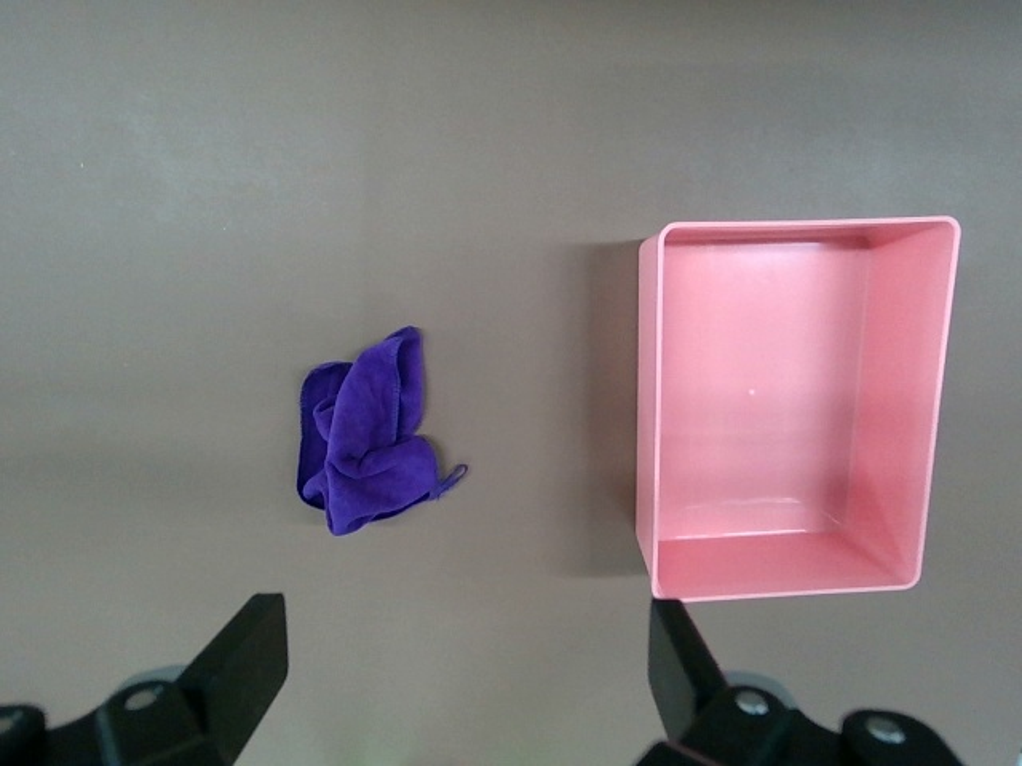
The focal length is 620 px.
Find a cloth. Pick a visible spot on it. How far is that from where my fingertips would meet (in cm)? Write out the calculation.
Where the fingertips would meet: at (474, 610), depth ≈ 16.4 cm
Cloth: at (368, 469), depth ≈ 54.6 cm
Forward = object depth - fingertip depth = 54.6 - 16.4 = 38.2 cm
Right of the fingertips ≈ -11.9 cm
Down from the fingertips ≈ 1.5 cm
Total distance = √(forward² + right² + down²) = √(38.2² + (-11.9)² + 1.5²) = 40.0 cm
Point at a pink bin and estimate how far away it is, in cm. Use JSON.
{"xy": [792, 335], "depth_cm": 59.3}
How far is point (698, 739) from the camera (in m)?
0.095
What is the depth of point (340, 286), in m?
0.568
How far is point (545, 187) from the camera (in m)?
0.559
